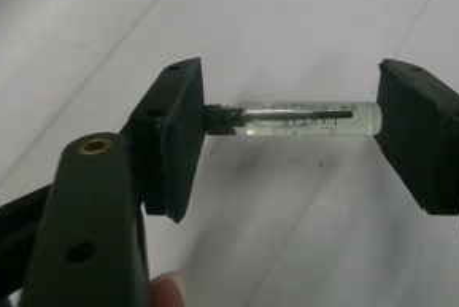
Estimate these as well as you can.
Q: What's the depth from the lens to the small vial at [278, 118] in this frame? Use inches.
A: Approx. 3.6 inches.
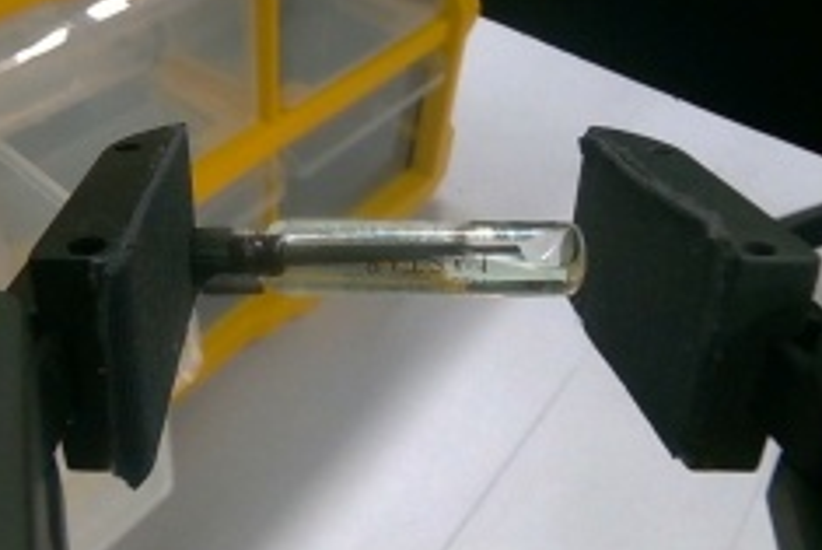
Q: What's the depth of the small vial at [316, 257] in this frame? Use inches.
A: Approx. 3.6 inches.
